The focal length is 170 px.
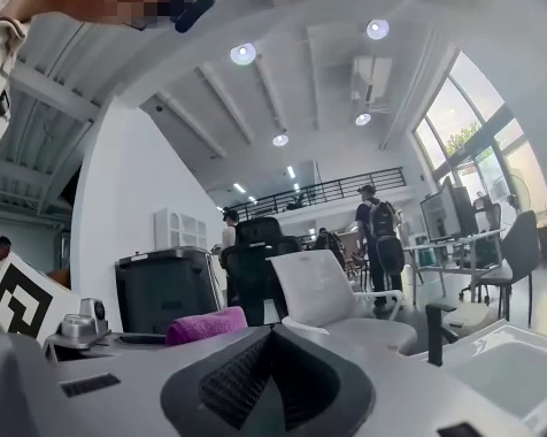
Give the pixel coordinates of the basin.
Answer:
(511, 375)

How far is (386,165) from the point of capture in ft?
18.788

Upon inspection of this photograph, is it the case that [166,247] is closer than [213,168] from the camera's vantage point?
Yes

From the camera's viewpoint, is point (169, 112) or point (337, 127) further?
point (337, 127)

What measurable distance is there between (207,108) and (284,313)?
6238 millimetres

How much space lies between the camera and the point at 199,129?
17.751 ft

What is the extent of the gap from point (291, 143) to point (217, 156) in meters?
2.864

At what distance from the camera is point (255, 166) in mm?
6793

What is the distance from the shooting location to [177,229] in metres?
2.372

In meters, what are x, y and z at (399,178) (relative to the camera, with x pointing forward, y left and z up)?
(5.506, -4.501, 1.528)

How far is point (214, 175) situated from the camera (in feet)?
22.148

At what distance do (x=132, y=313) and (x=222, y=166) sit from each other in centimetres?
653.4

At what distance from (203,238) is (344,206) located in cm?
467.5

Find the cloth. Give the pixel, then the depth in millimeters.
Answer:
[207, 324], 118 millimeters

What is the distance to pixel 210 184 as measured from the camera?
687.7 cm

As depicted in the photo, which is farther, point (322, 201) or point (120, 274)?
point (322, 201)

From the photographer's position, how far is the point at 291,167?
682.7 cm

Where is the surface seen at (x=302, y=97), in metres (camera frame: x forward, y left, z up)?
(5.081, -0.935, 3.911)

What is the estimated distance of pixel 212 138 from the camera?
5.981 meters
